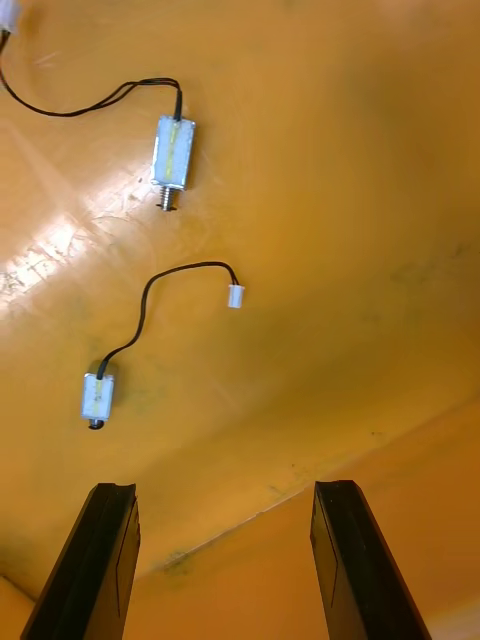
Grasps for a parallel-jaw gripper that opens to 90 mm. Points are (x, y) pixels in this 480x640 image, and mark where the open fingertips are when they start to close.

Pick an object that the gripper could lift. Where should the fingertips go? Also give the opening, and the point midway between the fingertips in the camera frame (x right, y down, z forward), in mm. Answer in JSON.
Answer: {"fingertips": [[124, 142], [225, 163]], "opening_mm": 34, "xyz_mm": [-18, -52, 130]}

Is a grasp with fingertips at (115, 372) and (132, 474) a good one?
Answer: No

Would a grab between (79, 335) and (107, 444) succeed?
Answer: Yes

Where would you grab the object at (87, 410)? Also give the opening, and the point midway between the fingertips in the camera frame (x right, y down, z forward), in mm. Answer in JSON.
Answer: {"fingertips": [[60, 382], [142, 401]], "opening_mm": 34, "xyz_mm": [-52, 33, 160]}

